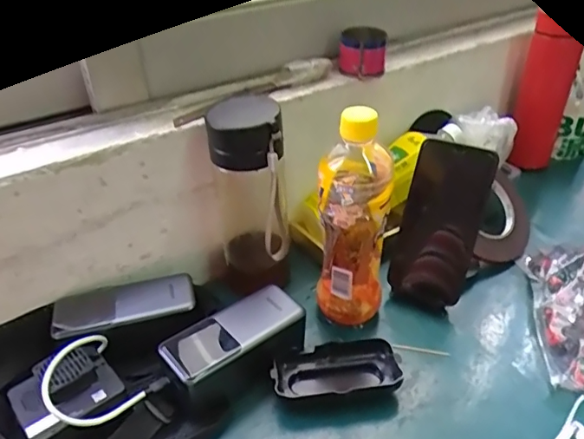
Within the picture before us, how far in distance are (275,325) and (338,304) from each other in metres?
0.07

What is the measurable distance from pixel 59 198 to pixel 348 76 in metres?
0.32

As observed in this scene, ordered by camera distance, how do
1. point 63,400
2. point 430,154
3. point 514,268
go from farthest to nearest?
point 514,268 > point 430,154 > point 63,400

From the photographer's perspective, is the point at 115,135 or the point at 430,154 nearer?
the point at 115,135

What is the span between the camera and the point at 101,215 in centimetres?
49.1

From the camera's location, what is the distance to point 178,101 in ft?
1.60

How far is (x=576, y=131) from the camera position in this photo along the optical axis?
2.438ft

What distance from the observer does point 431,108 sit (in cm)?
65.4

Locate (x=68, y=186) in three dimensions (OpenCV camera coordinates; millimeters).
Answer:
(-197, -29, 448)

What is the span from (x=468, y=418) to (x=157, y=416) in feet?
0.85

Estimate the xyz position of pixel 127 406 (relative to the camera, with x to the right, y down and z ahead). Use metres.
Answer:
(-0.132, 0.150, 0.408)

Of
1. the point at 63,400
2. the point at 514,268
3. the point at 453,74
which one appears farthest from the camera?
the point at 453,74

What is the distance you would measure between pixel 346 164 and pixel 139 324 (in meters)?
0.24

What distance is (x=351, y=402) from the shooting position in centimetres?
42.9

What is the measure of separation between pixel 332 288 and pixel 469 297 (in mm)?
162

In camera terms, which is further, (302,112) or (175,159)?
(302,112)

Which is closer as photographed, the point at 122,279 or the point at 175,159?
the point at 175,159

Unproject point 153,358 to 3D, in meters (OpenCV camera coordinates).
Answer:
(-0.130, 0.131, 0.479)

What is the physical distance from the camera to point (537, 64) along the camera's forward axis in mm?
669

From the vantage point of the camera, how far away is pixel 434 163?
0.53 metres

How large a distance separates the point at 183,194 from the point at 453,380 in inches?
12.04

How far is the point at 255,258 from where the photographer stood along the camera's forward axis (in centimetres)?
54.1

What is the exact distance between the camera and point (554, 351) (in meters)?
0.47
